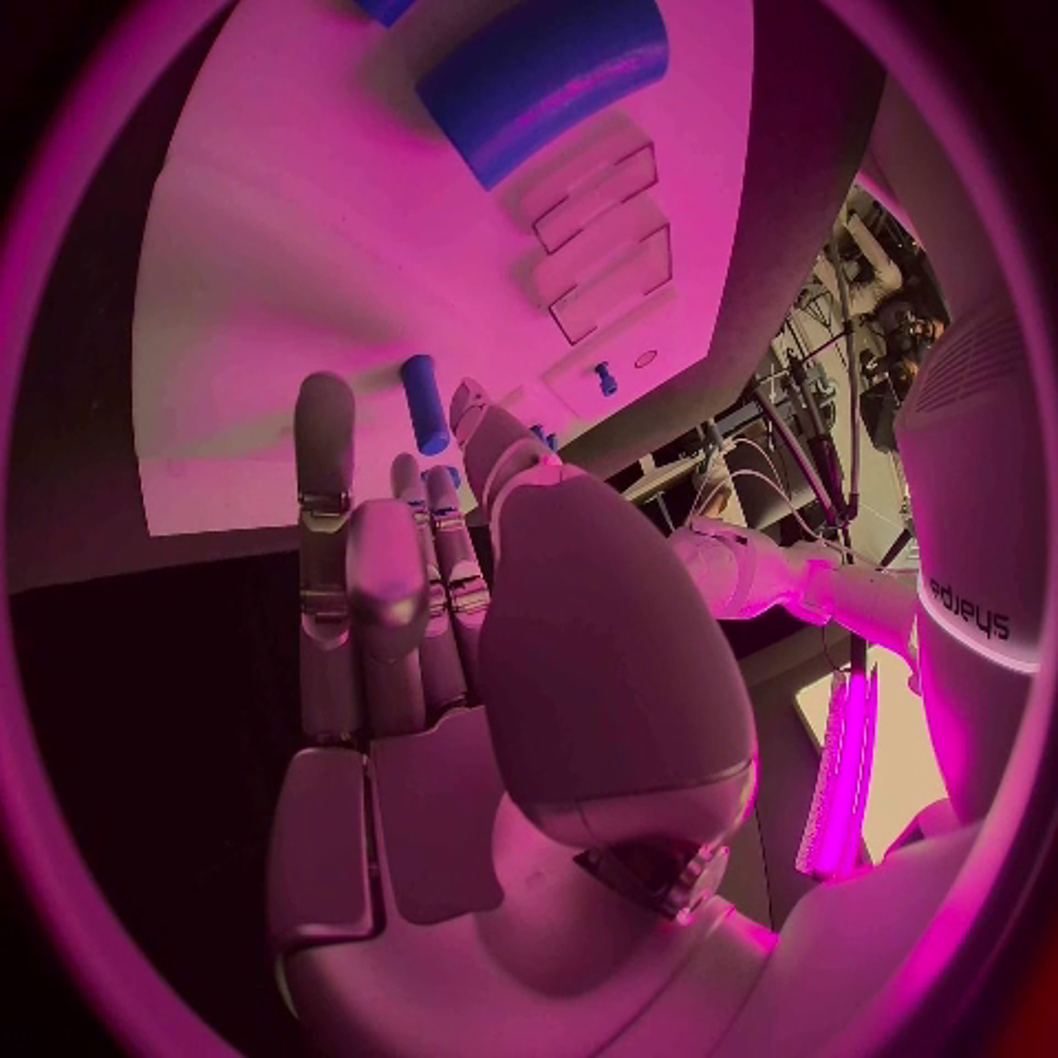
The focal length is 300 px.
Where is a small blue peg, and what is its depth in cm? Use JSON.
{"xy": [424, 402], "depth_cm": 12.6}
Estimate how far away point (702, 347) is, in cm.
26.0
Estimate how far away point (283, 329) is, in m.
0.087
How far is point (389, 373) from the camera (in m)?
0.142
